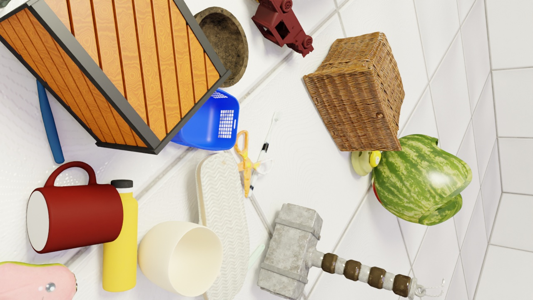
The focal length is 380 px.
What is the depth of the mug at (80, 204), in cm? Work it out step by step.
Edges: (27, 207), (123, 207)
Actual size across the line of sight ≈ 11.4 cm
Size in the image = 123 - 27 = 96 px
Distance = focal length · actual size / size in the image = 380 · 11.4 / 96 = 45.1 cm
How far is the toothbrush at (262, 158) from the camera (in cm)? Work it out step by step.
Edges: (279, 111), (247, 196)
Actual size across the line of sight ≈ 17.7 cm
Size in the image = √((279 - 247)² + (196 - 111)²) = 91 px
Distance = focal length · actual size / size in the image = 380 · 17.7 / 91 = 73.9 cm
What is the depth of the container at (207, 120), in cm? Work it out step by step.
Edges: (171, 140), (235, 140)
Actual size across the line of sight ≈ 10.1 cm
Size in the image = 235 - 171 = 64 px
Distance = focal length · actual size / size in the image = 380 · 10.1 / 64 = 60.0 cm
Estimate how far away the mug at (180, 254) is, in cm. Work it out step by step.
Edges: (137, 258), (222, 258)
Actual size across the line of sight ≈ 12.3 cm
Size in the image = 222 - 137 = 85 px
Distance = focal length · actual size / size in the image = 380 · 12.3 / 85 = 55.0 cm
